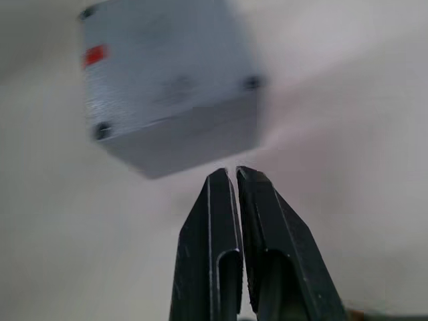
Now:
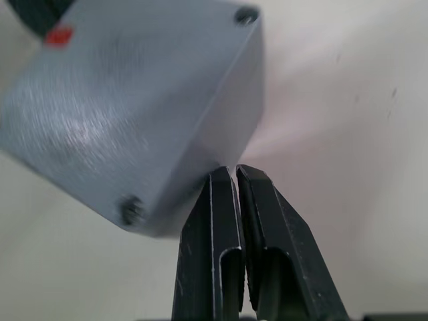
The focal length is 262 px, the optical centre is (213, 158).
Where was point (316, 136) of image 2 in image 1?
[318, 126]
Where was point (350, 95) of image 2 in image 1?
[346, 96]
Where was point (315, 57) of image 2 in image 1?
[321, 63]
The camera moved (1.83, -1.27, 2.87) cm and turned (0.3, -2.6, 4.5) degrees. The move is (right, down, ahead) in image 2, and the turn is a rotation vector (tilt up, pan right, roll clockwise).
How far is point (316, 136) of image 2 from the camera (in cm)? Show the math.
Same point in image 1: (318, 126)
Lens distortion: small
Without the rotation = (318, 126) rotated by (-0.3, 2.6, -4.5) degrees = (329, 118)
Parallax in y = 118 − 136 = -18 px
Pixels from centre = 118 − 158 = -40 px
Depth = (focal length × move down − pixels from centre × move ahead) ÷ parallax = (262 × (-1.27) − (-40) × 2.87) ÷ (-18) = (-332.74 − (-114.8)) ÷ (-18) = -217.94 ÷ (-18) = 12.1 cm
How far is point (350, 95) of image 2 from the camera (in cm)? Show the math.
Same point in image 1: (346, 96)
Lens distortion: small
Without the rotation = (346, 96) rotated by (-0.3, 2.6, -4.5) degrees = (356, 85)
Parallax in y = 85 − 95 = -10 px
Pixels from centre = 85 − 158 = -73 px
Depth = (focal length × move down − pixels from centre × move ahead) ÷ parallax = (262 × (-1.27) − (-73) × 2.87) ÷ (-10) = (-332.74 − (-209.51)) ÷ (-10) = -123.23 ÷ (-10) = 12.3 cm
